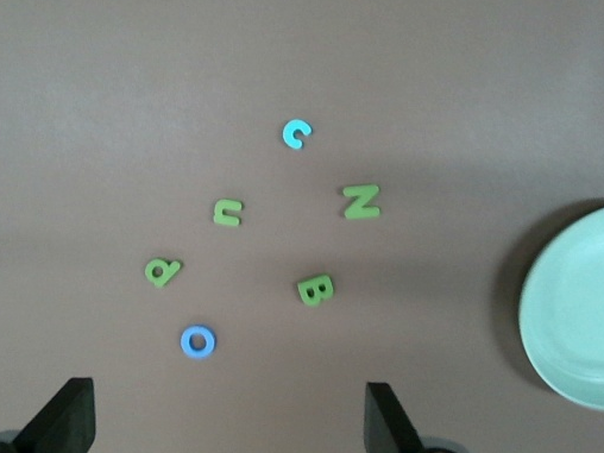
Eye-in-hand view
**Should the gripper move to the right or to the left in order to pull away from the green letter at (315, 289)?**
left

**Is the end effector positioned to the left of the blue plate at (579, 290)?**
Yes.

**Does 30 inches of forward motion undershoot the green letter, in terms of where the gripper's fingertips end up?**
No.

